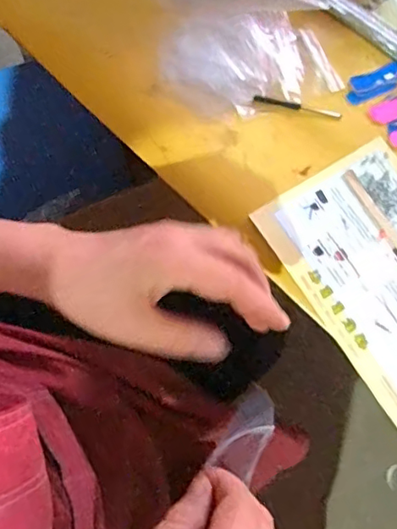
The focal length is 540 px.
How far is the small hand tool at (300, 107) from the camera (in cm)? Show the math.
Opposite edges: (252, 98), (341, 116)
Real size parallel to the image plane ≈ 7.8 cm
Apparent size = sqrt((341 - 252)^2 + (116 - 98)^2) = 91 px
Distance from the camera = focal length * real size / apparent size = 540 * 7.8 / 91 = 46.3 cm
